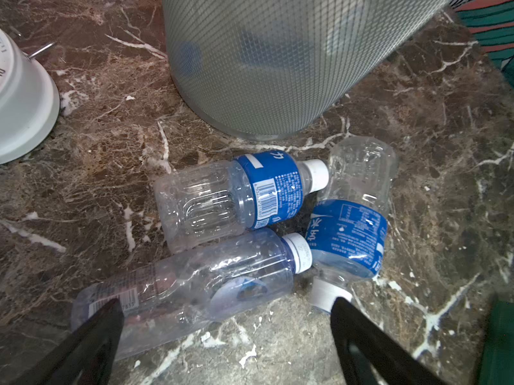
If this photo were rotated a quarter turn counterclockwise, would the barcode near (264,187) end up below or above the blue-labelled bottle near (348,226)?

below

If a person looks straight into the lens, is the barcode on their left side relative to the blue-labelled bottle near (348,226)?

no

